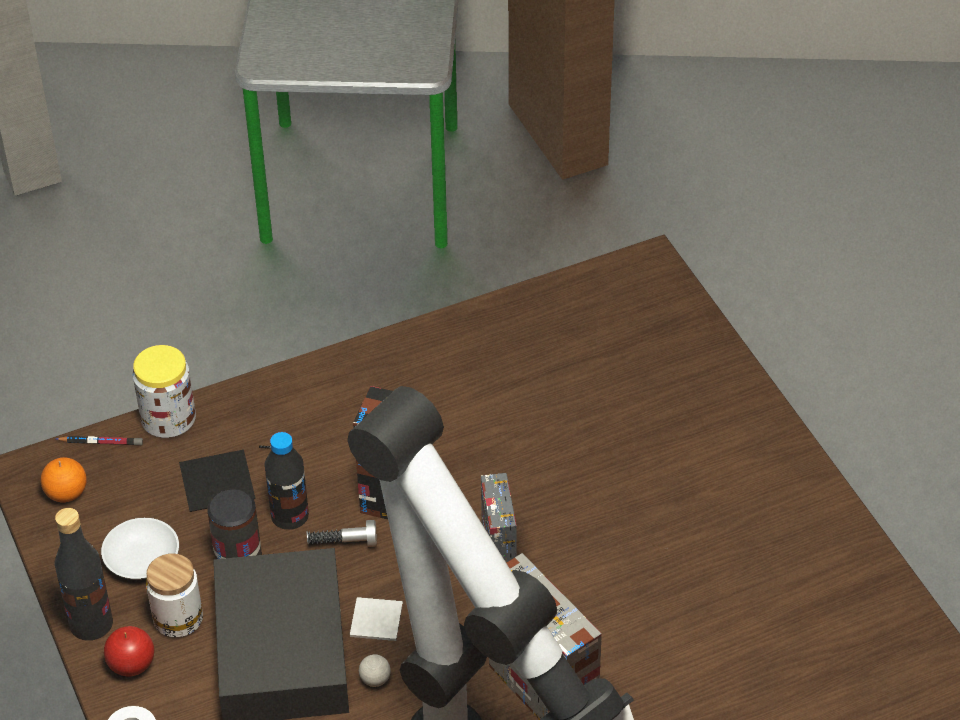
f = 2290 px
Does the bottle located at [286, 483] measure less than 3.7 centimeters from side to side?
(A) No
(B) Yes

(A)

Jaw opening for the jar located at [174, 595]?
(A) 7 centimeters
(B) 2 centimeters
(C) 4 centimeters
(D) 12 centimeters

(A)

